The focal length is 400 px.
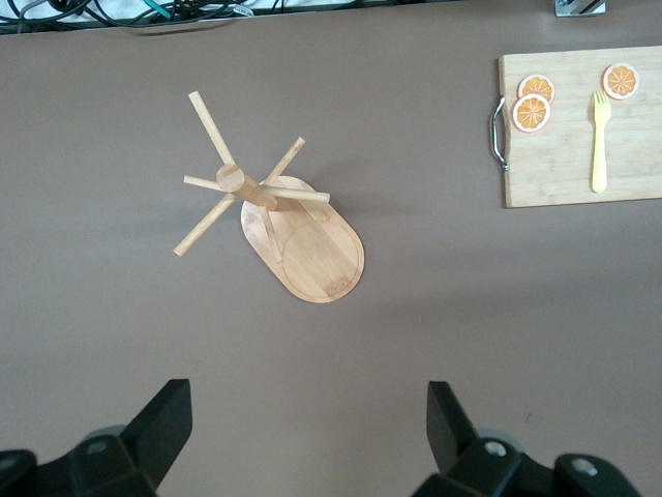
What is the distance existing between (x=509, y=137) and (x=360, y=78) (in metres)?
0.25

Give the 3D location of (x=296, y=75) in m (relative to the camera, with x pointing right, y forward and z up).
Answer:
(-0.059, 0.624, 0.278)

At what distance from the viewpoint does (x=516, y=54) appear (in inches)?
24.52

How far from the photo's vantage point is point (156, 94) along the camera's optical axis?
2.021 feet

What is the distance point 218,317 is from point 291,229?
18.1cm

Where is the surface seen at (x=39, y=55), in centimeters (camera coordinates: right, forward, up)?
(-44.8, 60.6, 30.0)

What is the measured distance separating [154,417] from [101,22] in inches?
27.47

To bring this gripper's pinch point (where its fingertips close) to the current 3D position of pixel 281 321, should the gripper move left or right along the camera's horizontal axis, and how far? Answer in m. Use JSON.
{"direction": "left", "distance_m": 0.073}

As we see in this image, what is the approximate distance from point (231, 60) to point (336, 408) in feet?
1.89

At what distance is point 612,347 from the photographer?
0.67 meters

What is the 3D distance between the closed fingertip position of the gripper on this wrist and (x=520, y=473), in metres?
0.09

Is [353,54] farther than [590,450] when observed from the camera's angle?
No

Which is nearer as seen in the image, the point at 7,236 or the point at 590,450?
the point at 7,236

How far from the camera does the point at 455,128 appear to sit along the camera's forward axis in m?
0.64

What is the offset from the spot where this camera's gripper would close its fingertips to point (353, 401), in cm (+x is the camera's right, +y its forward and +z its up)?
(4.1, 48.6, -17.8)

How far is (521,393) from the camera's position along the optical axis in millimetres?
663

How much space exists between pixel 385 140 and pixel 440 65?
14.8 cm

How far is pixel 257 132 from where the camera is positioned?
62.5cm

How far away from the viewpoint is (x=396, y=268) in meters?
0.64

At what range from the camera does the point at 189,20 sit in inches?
24.11

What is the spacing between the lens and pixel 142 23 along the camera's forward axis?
2.003ft

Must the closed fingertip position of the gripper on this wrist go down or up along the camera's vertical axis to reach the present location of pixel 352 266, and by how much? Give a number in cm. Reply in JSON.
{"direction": "up", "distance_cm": 4.1}

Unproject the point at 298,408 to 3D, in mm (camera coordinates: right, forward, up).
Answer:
(-58, 647, -251)

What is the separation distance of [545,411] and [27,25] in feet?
3.35
